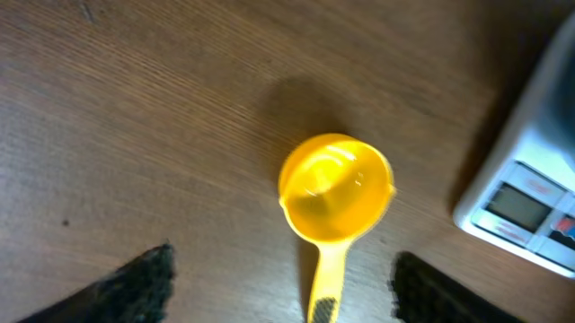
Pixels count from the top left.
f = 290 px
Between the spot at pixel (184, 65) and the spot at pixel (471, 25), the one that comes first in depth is the spot at pixel (184, 65).
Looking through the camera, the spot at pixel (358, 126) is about 19.3 cm away.
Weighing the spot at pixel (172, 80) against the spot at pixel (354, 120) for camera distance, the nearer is the spot at pixel (172, 80).
